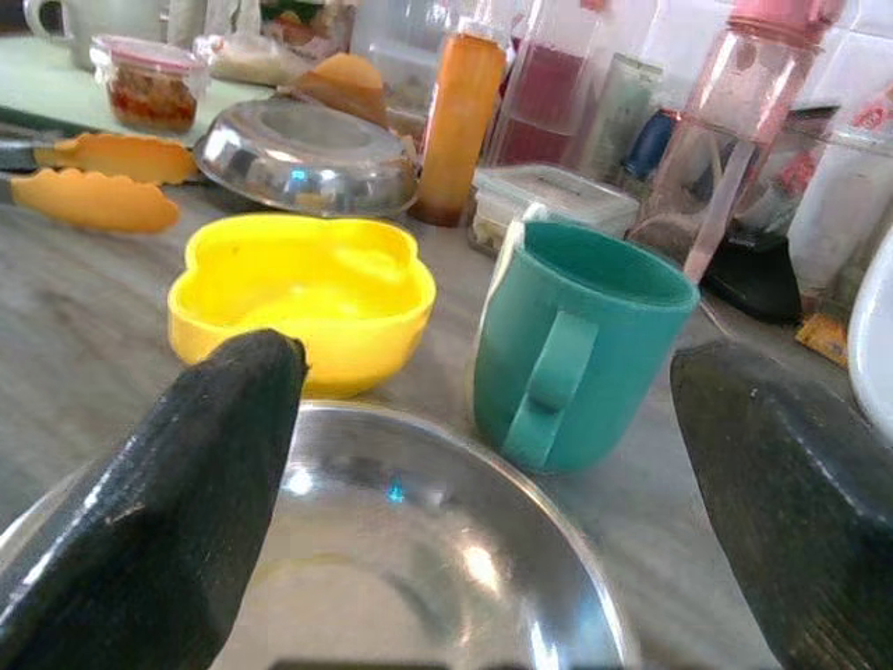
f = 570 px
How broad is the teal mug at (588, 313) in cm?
Close to 7.3 centimeters.

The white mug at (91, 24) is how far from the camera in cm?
55.6 centimeters or so.

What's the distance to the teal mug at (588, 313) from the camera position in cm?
Roughly 20.3 centimeters from the viewpoint.

